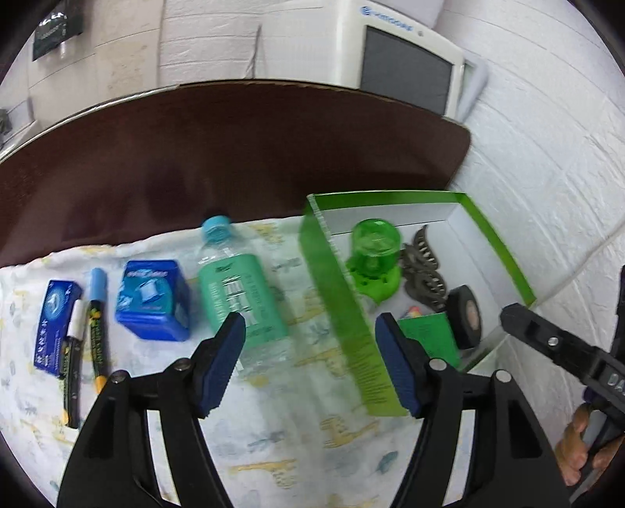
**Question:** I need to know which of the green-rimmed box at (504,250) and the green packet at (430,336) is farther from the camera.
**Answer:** green-rimmed box

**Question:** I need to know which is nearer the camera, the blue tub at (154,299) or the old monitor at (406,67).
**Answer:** blue tub

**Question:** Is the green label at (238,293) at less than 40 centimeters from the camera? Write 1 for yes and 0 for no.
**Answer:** 1

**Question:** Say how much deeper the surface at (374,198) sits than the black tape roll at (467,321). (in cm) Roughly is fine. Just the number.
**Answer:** 5

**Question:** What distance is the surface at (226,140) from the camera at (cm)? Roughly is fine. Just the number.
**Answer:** 17

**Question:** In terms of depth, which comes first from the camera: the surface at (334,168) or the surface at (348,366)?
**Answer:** surface at (348,366)

